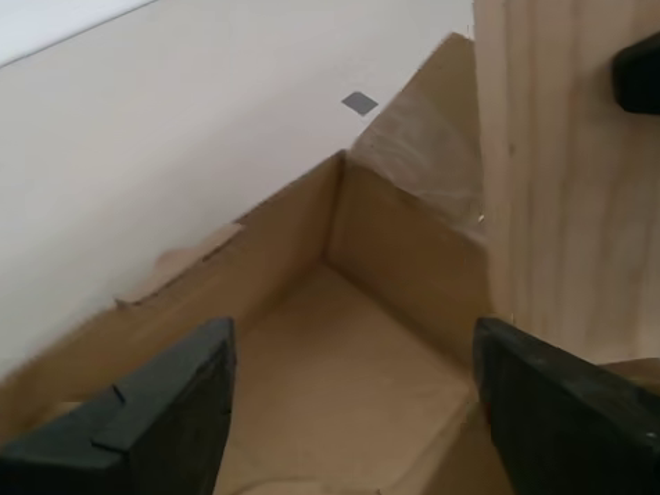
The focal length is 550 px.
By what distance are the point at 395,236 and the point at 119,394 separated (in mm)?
246

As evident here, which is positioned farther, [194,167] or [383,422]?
[194,167]

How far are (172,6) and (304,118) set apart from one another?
212 mm

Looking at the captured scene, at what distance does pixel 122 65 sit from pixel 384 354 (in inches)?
13.93

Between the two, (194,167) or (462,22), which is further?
(462,22)

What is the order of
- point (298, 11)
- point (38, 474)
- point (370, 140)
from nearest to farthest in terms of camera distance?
point (38, 474) → point (370, 140) → point (298, 11)

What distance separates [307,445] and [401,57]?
40.1 centimetres

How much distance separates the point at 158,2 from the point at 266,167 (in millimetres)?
260

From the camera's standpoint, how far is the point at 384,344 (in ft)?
1.112

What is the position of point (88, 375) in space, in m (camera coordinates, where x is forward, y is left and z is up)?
(0.236, 0.109, -0.058)

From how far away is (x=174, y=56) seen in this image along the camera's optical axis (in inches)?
19.83

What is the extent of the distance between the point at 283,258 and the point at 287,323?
0.045 m

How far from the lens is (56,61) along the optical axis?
1.560 ft

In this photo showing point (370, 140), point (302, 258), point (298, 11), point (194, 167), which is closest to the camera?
point (370, 140)

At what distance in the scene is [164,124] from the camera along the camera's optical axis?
0.447 metres

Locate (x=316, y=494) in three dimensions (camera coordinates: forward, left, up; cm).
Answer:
(28.2, 0.7, -13.0)

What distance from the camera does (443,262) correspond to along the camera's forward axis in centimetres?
29.1

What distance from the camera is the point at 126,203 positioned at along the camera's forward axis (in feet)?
1.281

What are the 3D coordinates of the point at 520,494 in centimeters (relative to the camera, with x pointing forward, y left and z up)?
(9.0, -3.1, -4.1)

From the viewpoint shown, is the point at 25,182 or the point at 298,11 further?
the point at 298,11

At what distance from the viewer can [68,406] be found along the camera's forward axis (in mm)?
238

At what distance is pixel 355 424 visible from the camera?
12.06 inches

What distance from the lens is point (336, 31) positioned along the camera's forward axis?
1.849 ft
